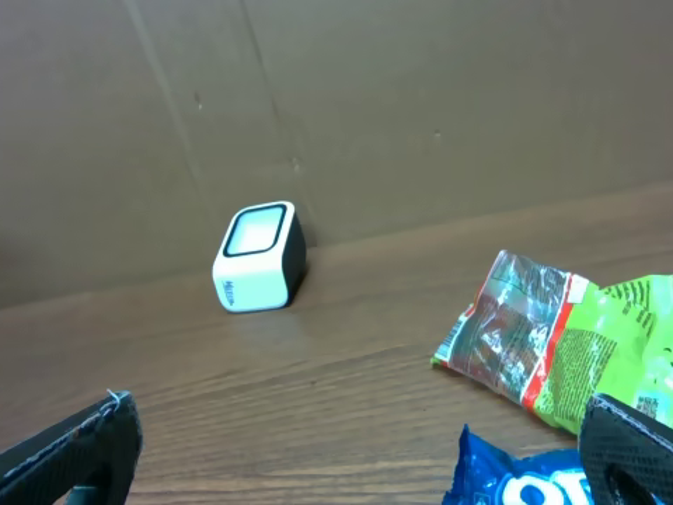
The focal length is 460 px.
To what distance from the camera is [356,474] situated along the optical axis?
0.301 m

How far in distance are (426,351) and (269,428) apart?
0.474ft

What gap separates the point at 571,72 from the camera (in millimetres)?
517

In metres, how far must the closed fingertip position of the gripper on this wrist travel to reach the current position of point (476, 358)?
0.258

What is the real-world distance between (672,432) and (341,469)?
27.1 centimetres

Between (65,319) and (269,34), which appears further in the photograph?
(65,319)

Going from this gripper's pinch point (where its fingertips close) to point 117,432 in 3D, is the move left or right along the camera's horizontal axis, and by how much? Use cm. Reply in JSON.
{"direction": "left", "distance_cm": 4.6}

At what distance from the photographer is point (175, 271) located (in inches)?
28.58

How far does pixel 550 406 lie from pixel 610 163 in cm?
40.3

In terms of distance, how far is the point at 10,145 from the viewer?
676mm

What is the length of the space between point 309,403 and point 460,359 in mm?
128

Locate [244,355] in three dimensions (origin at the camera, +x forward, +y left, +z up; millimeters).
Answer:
(464, 92, -104)

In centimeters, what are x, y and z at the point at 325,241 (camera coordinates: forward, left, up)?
(66.2, 1.4, 1.5)

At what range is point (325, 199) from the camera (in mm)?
636

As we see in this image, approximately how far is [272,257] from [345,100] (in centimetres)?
22.3

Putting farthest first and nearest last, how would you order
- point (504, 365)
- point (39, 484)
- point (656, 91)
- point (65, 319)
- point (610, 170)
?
point (65, 319), point (610, 170), point (656, 91), point (504, 365), point (39, 484)

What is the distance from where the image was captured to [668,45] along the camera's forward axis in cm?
48.9

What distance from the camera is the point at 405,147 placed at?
587 millimetres

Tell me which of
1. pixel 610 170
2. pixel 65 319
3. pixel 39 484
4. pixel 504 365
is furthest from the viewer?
pixel 65 319

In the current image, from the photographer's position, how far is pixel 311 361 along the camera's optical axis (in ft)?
1.390

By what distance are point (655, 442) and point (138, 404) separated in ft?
1.493

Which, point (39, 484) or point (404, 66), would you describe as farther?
point (404, 66)

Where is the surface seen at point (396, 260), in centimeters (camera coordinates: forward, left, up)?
(55.9, -7.4, -0.9)

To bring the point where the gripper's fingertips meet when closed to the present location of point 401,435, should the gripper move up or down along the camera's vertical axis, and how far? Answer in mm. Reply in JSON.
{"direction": "down", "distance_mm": 94}

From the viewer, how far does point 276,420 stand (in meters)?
0.368

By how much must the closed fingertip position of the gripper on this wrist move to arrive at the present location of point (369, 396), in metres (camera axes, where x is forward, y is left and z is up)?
(0.268, -0.022, -0.080)

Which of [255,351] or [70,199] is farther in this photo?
[70,199]
